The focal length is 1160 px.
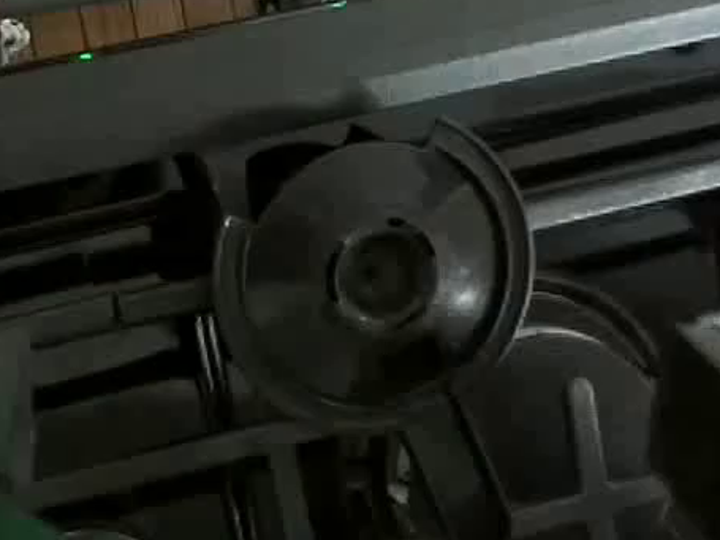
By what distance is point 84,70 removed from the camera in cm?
37.3

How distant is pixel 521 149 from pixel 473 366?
90 mm

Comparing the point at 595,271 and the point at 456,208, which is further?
the point at 595,271

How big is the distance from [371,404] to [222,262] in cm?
7.1

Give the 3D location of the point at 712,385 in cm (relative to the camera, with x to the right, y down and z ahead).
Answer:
(4.3, 1.4, 15.8)

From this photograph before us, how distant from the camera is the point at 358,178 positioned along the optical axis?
385 millimetres

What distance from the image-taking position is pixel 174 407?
418 millimetres

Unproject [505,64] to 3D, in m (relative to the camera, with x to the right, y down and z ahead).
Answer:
(0.048, -0.071, 0.417)

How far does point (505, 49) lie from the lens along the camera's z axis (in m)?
0.413

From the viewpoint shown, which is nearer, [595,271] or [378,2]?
[378,2]

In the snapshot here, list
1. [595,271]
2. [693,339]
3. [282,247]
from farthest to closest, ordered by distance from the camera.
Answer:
[595,271], [282,247], [693,339]

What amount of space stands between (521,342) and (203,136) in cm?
14.7

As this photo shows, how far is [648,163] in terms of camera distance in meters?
0.467

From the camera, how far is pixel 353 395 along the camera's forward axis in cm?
39.9

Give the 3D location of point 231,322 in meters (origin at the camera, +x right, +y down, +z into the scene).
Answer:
(-0.042, 0.017, 0.380)

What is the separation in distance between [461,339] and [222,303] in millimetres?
84

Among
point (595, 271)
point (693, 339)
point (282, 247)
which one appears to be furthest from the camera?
point (595, 271)

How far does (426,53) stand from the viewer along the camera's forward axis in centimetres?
40.4

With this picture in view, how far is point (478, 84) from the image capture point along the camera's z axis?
0.417 m

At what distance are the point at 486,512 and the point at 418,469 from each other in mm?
32

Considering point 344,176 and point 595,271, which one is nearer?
point 344,176

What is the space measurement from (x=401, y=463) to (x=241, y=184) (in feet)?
0.420

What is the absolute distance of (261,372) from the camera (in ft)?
1.271
